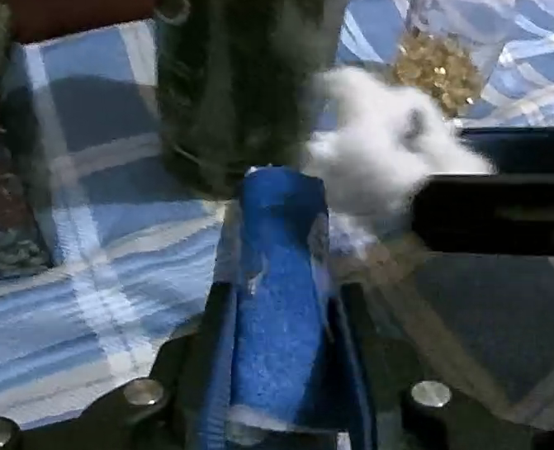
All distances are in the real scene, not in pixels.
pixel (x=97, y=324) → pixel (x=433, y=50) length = 158 millimetres.
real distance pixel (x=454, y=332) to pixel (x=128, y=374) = 93 millimetres.
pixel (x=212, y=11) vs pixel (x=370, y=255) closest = Pixel (x=212, y=11).
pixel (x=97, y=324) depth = 126 millimetres.
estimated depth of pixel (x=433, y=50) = 188 millimetres.
